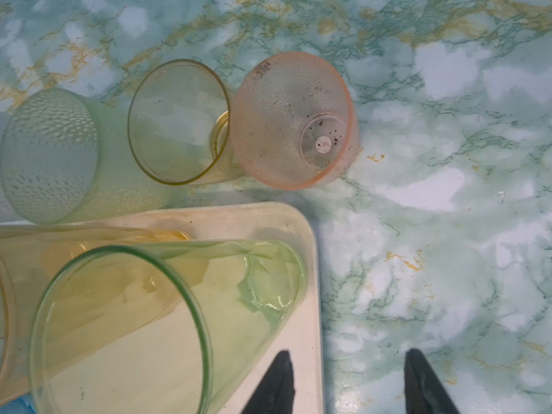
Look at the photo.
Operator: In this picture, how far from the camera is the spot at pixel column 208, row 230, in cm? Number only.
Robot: 29.2
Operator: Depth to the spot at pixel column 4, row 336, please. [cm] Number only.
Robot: 16.1
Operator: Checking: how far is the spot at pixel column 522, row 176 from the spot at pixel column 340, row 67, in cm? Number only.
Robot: 15.8
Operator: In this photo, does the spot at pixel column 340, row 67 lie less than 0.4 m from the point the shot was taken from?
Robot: yes
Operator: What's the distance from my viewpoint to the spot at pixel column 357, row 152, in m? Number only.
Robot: 0.242
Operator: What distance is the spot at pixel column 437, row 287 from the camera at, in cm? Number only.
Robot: 21.9
